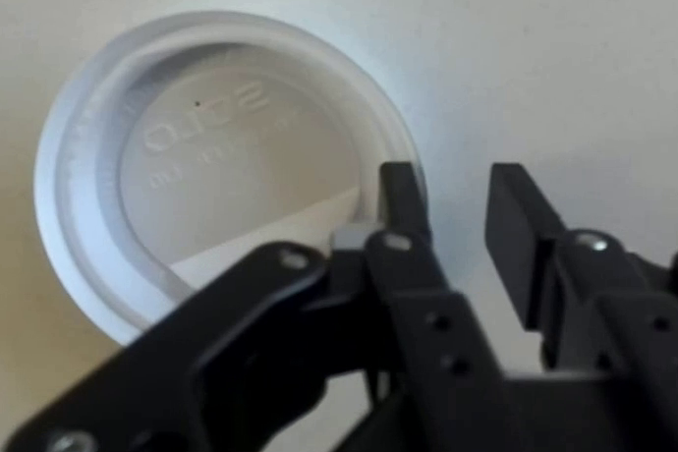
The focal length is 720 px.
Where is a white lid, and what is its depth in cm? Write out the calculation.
Position in the image: (224, 132)
Endpoints: (40, 229), (362, 72)
Apparent size = √((362 - 40)² + (229 - 72)²) = 358 px
Real size ≈ 9.0 cm
Distance from the camera = focal length × real size / apparent size = 720 × 9.0 / 358 = 18.1 cm
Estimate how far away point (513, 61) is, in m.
0.180
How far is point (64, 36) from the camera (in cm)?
17.9
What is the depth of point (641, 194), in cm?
19.0
